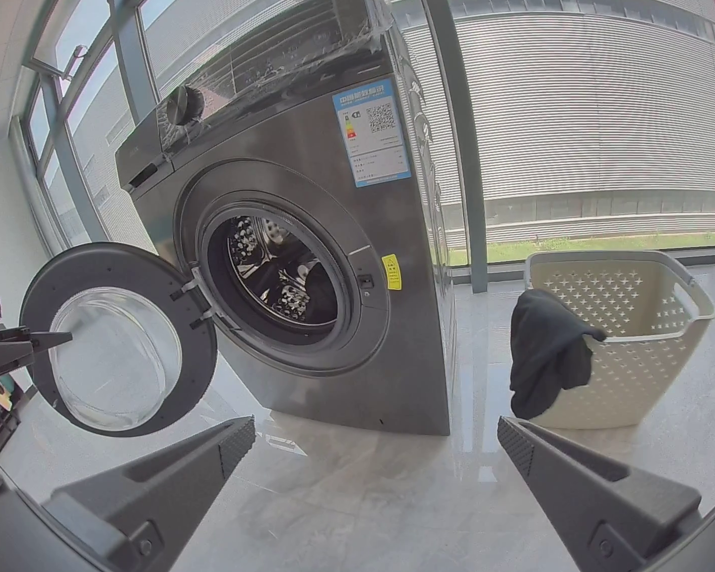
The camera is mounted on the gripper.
distance the surface at column 302, row 199 and the surface at column 575, row 94
105.5 centimeters.
Depth-wise, the surface at column 575, row 94 or the surface at column 405, row 170: which comes first?
The surface at column 405, row 170.
Depth-wise, the surface at column 384, row 430 or the surface at column 276, row 163: which comes first?
The surface at column 276, row 163.
Does the gap between the lens and the surface at column 302, row 199 exceed 80 centimeters?
No.
Which of the surface at column 256, row 106 or the surface at column 196, row 238 is the shorter distance from the camera?
The surface at column 256, row 106.
